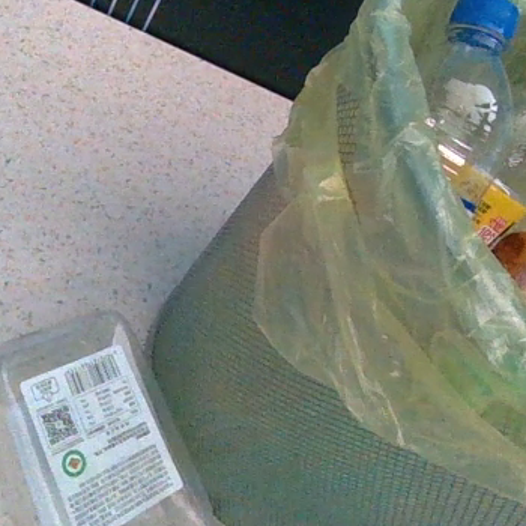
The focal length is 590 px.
Query: Would the white-labelled bottle at [95, 433] mostly fit inside a crop of the image's left half?
Result: Yes.
Query: In a top-bottom mirrored copy of this photo, which side shows the white-labelled bottle at [95, 433], right or left?
Result: Left.
